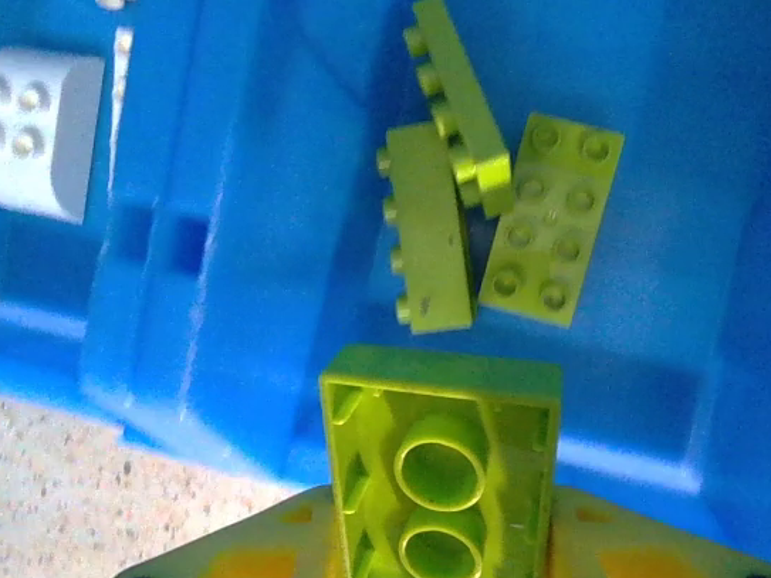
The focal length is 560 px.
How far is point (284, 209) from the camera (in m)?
0.127
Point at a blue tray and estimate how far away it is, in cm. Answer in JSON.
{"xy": [651, 435], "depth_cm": 19.7}
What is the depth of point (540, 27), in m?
0.189
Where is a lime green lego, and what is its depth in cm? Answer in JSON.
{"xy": [445, 492], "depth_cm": 8.0}
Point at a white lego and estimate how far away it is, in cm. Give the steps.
Position in the image: (40, 117)
Edges: (26, 213), (46, 50)
Apparent size = √((46 − 26)² + (213 − 50)²) = 164 px
Actual size ≈ 6.1 cm
Distance = focal length × actual size ÷ apparent size = 560 × 6.1 ÷ 164 = 20.8 cm
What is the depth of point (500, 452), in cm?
7.8
